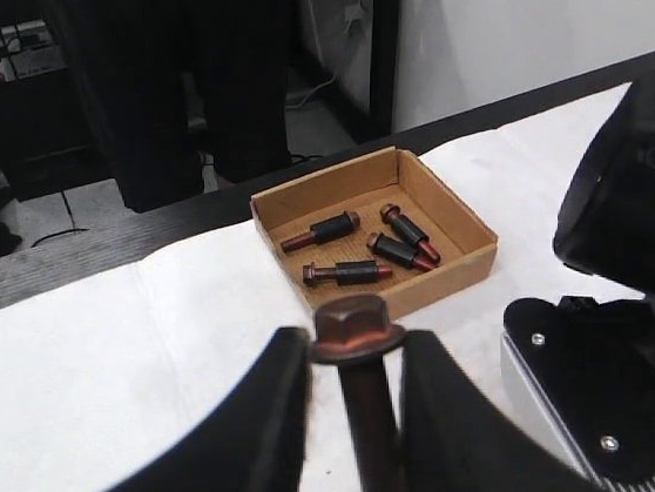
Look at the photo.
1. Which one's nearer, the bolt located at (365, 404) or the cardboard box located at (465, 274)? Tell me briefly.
the bolt
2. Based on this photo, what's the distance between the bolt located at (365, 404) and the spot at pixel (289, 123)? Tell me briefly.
approx 1874mm
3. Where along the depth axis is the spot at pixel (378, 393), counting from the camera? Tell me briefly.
Somewhere near 117mm.
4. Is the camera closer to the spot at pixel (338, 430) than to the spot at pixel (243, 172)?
yep
